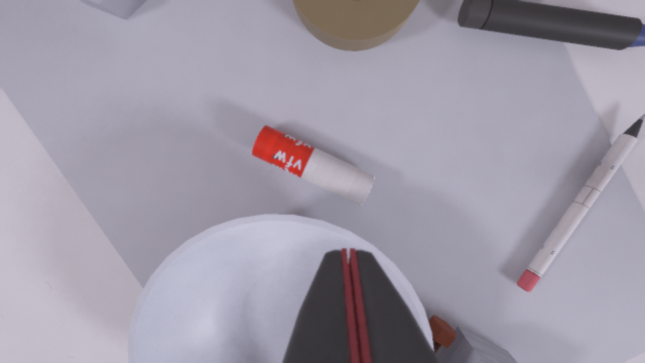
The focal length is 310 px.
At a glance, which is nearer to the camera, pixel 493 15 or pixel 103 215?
pixel 493 15

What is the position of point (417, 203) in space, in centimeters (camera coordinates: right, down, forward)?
(5.5, 1.3, 18.0)

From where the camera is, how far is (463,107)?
172mm

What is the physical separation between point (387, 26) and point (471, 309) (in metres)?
0.167

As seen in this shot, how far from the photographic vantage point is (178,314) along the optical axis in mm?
165

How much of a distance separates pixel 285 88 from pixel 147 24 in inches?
3.27

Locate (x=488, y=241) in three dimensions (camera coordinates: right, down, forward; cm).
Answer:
(9.7, 3.5, 18.2)

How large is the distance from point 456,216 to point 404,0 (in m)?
0.118

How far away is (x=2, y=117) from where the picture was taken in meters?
0.181

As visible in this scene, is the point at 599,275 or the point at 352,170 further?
the point at 599,275

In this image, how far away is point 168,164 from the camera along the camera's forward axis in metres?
0.180

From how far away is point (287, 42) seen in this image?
0.558 ft

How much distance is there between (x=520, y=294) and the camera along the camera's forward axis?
0.186 metres

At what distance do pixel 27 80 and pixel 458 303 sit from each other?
0.924 feet

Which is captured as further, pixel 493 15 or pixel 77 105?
pixel 77 105

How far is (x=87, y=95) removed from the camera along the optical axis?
176 mm

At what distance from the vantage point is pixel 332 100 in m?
0.174
